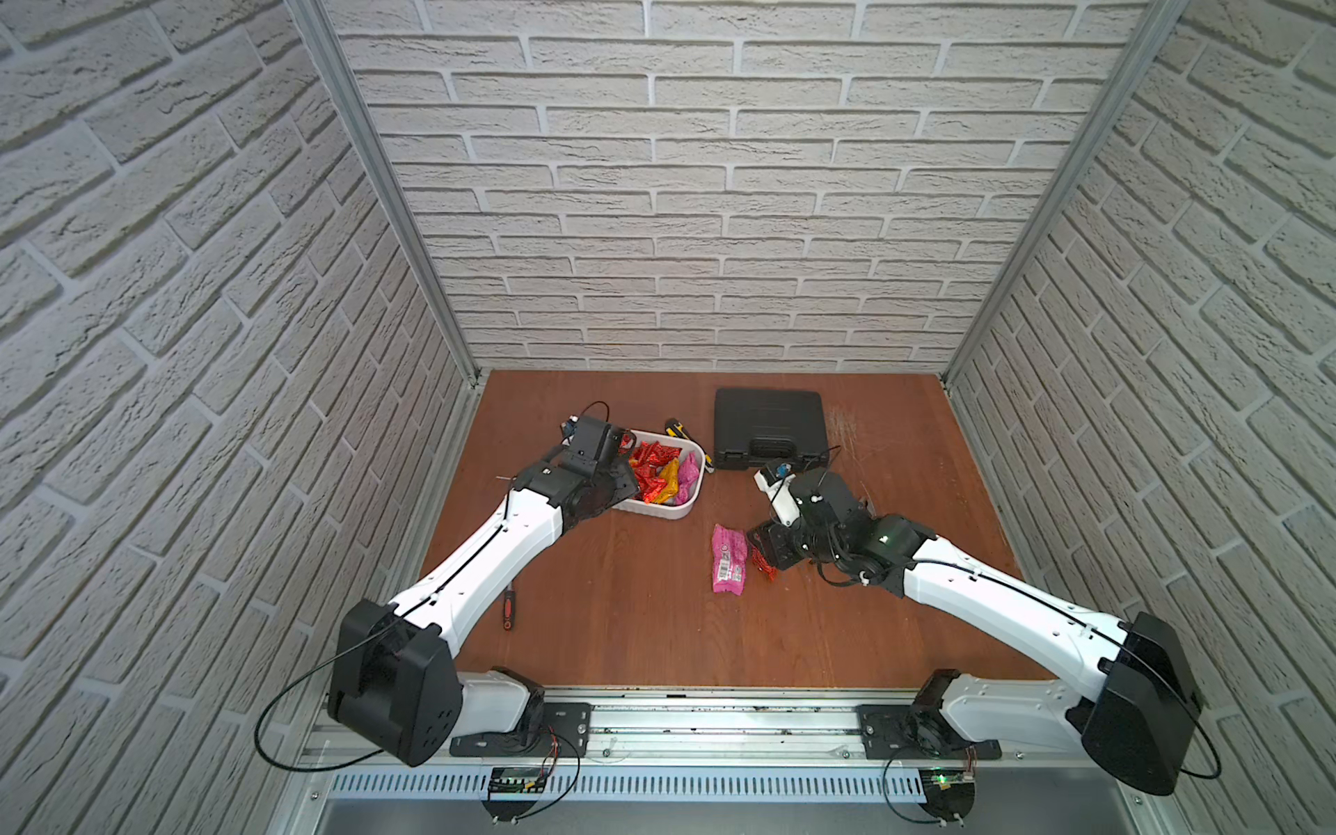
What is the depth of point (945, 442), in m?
1.111
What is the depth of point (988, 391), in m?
1.134
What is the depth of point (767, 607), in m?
0.886
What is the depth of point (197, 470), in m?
0.561
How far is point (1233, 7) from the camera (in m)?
0.628
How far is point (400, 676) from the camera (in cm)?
40.3
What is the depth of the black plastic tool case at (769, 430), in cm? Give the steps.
Endpoints: (713, 430), (825, 430)
Real size ≈ 23.7 cm
Size in pixels = 825 − 713 = 112 px
Focal length ≈ 500 px
Depth = focal length × real size ÷ size in pixels = 500 × 23.7 ÷ 112 = 105.8 cm
